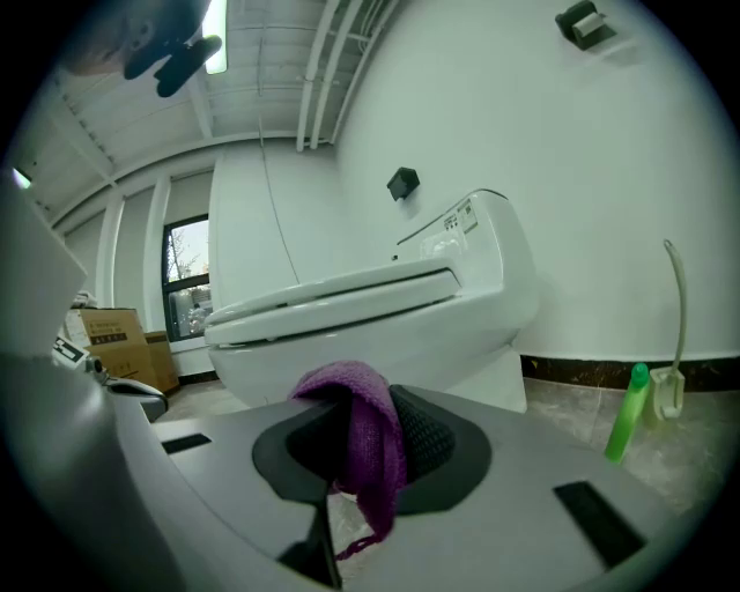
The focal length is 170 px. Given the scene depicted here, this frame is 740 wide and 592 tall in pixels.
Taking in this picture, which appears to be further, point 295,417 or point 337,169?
point 337,169

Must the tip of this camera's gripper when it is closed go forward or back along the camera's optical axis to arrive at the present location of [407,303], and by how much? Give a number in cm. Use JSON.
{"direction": "forward", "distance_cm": 9.8}

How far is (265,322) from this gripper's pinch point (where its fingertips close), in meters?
0.121

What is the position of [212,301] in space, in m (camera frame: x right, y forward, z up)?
(-1.568, 1.352, -0.042)

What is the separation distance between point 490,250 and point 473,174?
1.795 ft

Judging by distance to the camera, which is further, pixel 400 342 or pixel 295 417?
pixel 400 342

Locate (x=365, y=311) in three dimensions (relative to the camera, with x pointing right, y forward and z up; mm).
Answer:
(-7, 184, -16)

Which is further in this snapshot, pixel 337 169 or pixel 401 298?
pixel 337 169

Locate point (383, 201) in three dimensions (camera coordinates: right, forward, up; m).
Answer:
(0.083, 1.250, 0.736)

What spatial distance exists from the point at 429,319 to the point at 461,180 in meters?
0.782

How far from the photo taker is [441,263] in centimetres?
25.9

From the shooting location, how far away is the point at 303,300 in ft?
0.564

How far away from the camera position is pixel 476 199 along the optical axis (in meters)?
0.330

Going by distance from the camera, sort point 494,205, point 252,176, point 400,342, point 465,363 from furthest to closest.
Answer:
point 252,176, point 494,205, point 465,363, point 400,342

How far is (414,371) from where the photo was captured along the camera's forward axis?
0.215 metres

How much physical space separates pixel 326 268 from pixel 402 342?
1.745m

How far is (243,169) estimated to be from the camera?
5.099 feet

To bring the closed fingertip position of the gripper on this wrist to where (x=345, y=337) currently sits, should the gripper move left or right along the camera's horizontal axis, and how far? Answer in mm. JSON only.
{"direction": "left", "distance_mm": 22}

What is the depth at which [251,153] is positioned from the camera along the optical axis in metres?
1.598

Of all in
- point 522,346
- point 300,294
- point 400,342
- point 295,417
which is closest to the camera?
point 295,417

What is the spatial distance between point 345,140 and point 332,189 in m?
0.611

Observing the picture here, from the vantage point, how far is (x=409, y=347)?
0.664 feet

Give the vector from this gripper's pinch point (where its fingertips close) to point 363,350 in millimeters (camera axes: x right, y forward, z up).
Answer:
(-3, 79, -6)

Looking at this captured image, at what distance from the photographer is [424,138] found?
0.742 metres

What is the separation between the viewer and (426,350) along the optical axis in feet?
0.696

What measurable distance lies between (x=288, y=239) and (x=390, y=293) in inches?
73.53

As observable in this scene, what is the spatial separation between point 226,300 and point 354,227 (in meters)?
1.522
